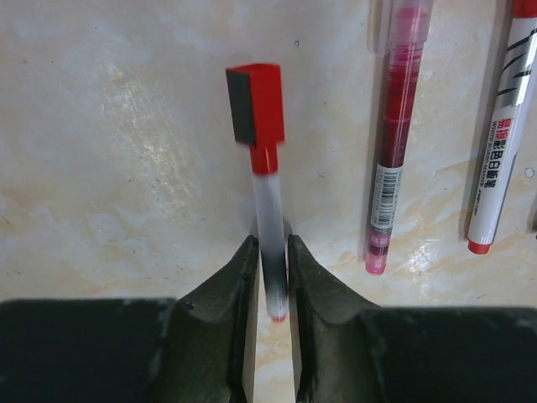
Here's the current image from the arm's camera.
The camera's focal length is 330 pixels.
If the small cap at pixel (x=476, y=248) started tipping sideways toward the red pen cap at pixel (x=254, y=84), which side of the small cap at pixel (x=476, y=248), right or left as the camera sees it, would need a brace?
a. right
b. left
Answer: b.
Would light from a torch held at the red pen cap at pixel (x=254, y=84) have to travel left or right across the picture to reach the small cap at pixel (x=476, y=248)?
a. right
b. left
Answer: a.
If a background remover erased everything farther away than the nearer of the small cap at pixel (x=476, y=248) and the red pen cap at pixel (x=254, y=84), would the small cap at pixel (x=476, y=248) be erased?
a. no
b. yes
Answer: b.
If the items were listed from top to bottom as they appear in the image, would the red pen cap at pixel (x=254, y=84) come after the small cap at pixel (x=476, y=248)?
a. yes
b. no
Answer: b.
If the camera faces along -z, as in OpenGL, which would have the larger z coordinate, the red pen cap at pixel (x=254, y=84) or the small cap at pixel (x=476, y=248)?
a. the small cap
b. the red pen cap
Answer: b.
